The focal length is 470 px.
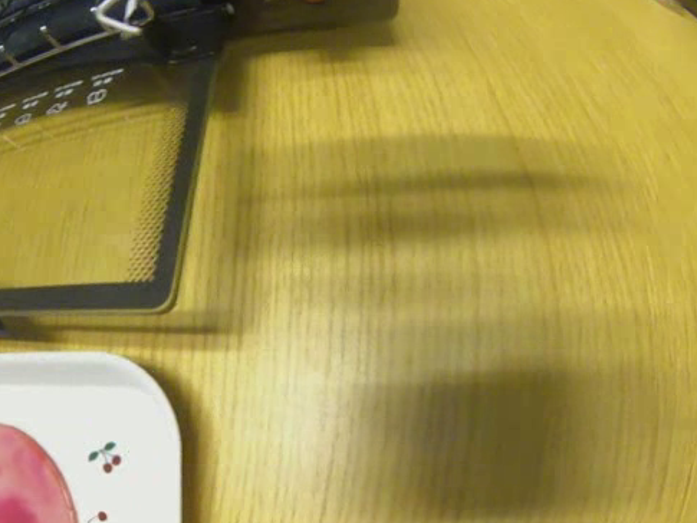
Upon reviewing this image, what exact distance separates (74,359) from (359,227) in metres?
0.102

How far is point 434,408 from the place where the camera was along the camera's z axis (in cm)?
13.0

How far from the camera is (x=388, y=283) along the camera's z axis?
0.144 meters

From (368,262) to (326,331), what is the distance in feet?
0.091

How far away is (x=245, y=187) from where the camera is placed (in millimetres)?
161

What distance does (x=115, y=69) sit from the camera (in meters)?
0.160

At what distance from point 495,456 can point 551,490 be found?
0.023 meters

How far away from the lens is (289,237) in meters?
0.153

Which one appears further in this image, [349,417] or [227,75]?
[227,75]

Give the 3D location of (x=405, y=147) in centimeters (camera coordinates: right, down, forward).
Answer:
(2.2, -4.6, 16.2)

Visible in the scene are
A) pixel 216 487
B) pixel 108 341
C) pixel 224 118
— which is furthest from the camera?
pixel 224 118

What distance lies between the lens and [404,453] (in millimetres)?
126

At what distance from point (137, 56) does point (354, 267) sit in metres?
0.124

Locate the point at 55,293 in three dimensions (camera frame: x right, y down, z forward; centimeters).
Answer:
(-8.2, 0.7, 11.5)

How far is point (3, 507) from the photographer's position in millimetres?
112

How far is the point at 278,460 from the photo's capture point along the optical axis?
12.7 cm

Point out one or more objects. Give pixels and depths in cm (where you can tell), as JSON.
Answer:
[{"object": "wire rack", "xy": [3, 38]}, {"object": "table", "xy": [477, 318], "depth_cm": 13.8}, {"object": "white plate", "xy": [39, 404], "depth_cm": 13.2}, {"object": "food", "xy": [7, 510], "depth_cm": 11.1}]

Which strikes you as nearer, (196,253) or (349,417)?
(349,417)
